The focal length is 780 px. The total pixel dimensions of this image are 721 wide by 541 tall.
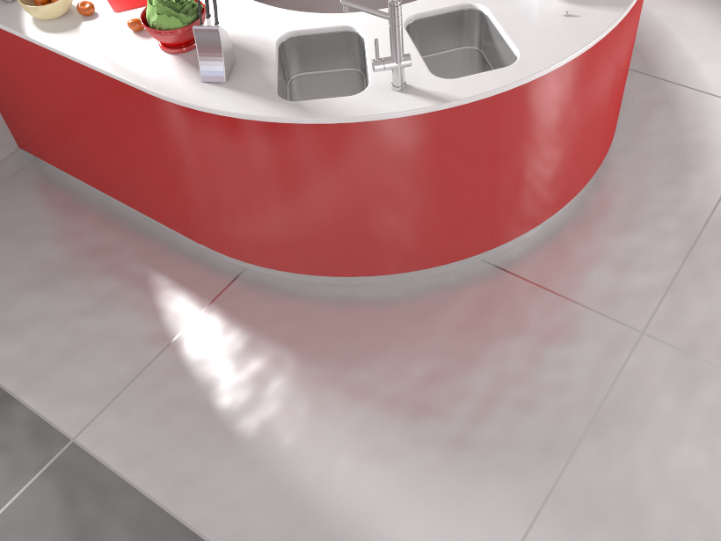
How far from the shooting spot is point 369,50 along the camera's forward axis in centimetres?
270

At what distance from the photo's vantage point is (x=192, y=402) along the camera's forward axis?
2.87 meters

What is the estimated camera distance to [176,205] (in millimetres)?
3140

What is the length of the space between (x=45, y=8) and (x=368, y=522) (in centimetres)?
218

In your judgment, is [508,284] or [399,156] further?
[508,284]

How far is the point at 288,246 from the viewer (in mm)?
2986

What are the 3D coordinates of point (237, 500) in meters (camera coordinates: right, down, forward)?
(-0.41, 0.77, 2.60)

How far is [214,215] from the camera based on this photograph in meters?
3.01

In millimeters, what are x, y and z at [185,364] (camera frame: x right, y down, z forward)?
(-668, 358, 2979)

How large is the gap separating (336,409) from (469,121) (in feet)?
3.64

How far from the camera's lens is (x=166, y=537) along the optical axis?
2543 millimetres

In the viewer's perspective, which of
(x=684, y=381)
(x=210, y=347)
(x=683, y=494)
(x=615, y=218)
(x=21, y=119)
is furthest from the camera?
(x=21, y=119)

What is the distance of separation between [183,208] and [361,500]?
1.35 metres

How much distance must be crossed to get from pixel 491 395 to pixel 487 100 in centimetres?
103

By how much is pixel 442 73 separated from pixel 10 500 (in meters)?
2.14

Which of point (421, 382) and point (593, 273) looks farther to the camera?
point (593, 273)

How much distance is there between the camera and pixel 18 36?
9.74 ft

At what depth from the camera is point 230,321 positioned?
310 cm

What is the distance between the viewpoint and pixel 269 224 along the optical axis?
9.57 ft

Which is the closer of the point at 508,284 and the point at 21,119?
the point at 508,284

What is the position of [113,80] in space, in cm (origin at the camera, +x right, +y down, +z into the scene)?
(-87, -67, 275)

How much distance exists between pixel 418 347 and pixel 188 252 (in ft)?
3.61

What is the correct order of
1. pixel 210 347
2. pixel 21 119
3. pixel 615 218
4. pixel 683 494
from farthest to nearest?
pixel 21 119
pixel 615 218
pixel 210 347
pixel 683 494
